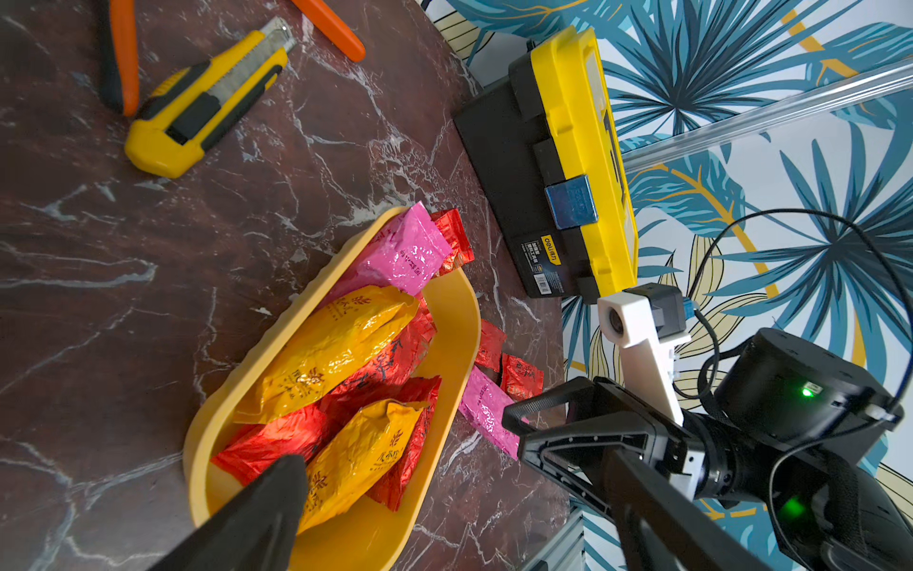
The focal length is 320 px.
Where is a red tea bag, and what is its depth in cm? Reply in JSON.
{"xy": [492, 339], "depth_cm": 43.7}
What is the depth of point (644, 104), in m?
0.633
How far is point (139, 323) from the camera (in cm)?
18.0
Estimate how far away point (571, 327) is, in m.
0.784
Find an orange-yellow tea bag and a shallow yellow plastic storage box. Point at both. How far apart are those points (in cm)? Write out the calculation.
Orange-yellow tea bag: pixel (347, 331), depth ≈ 19.1 cm
Shallow yellow plastic storage box: pixel (359, 542), depth ≈ 22.6 cm
Offset in the image plane ≈ 14.5 cm
Depth offset = 22.6 − 19.1 = 3.5 cm
Total distance = √(offset in the image plane² + depth offset²) = √(14.5² + 3.5²) = 14.9 cm
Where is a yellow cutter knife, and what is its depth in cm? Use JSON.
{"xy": [188, 113], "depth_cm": 19.3}
